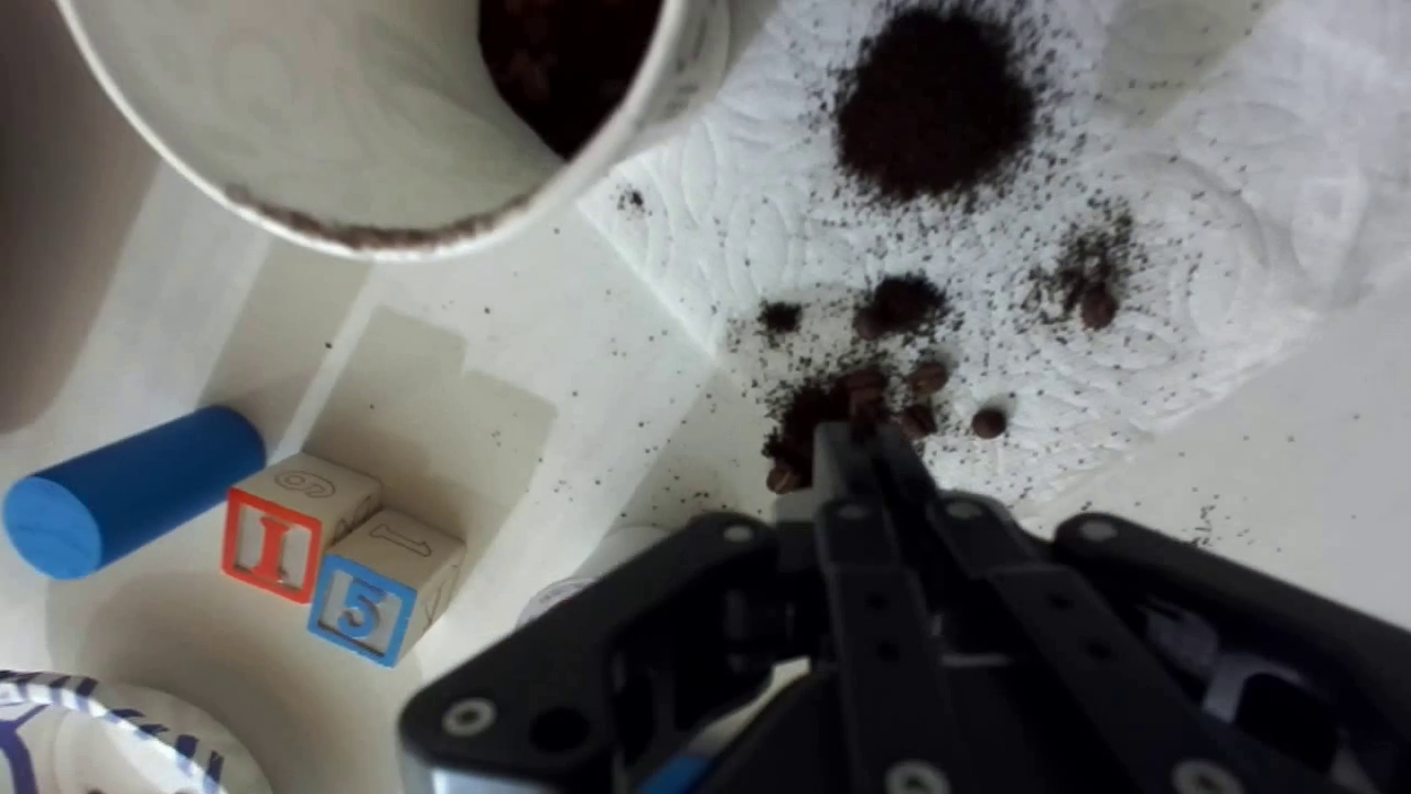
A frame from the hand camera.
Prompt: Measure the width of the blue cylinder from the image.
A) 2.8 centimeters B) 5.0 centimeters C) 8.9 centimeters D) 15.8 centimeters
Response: A

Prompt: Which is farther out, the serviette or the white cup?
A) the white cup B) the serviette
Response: B

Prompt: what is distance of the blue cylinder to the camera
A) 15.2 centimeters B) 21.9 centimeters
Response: B

